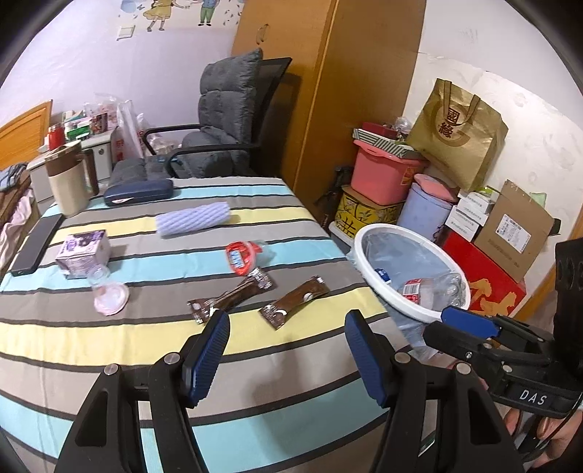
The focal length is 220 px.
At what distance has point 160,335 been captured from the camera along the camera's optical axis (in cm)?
17.4

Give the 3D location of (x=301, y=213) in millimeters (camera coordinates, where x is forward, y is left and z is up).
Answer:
(396, -22, 74)

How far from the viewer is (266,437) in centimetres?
12.6

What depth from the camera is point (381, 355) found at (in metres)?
0.08

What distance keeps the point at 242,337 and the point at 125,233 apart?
0.789 ft

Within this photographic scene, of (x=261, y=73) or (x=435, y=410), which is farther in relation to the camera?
(x=261, y=73)

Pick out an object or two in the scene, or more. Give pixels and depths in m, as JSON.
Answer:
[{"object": "table", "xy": [254, 364], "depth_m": 0.176}]

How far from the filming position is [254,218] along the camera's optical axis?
35.9 cm

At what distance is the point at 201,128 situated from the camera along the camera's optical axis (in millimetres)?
739

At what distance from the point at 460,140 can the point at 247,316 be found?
0.74 m

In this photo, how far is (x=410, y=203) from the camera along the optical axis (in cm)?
73.3

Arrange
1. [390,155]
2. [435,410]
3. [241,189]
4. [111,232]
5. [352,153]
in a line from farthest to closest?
[352,153], [390,155], [241,189], [111,232], [435,410]

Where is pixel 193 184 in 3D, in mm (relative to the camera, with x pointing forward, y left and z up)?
(419, 197, 147)

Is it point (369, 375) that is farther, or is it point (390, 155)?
point (390, 155)

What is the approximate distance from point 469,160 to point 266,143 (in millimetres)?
713

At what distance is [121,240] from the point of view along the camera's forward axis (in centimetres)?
25.7

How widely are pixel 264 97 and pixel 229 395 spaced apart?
0.66m

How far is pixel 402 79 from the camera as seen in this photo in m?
0.65
